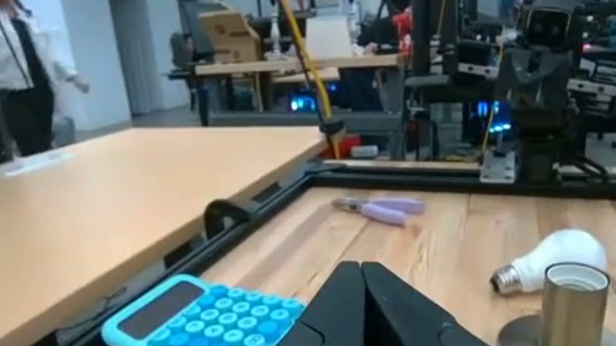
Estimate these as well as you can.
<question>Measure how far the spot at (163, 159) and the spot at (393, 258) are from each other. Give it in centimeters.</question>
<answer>73.1</answer>
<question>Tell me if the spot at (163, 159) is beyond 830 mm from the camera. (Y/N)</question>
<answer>Y.</answer>
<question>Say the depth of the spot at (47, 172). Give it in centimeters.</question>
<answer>108.7</answer>
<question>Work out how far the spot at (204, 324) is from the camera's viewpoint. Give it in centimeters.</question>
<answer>38.7</answer>
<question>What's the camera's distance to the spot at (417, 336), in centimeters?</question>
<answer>6.8</answer>
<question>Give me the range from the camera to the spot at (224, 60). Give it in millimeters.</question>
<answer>3106</answer>
